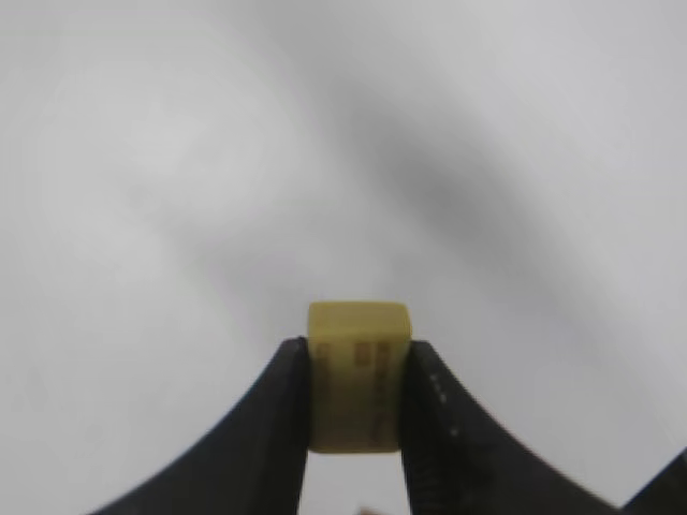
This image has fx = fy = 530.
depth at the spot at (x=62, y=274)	0.194 meters
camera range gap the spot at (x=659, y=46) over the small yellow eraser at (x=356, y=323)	0.088 meters
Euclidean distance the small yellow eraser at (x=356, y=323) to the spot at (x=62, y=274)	0.135 meters
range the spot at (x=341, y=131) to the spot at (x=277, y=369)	0.112 meters
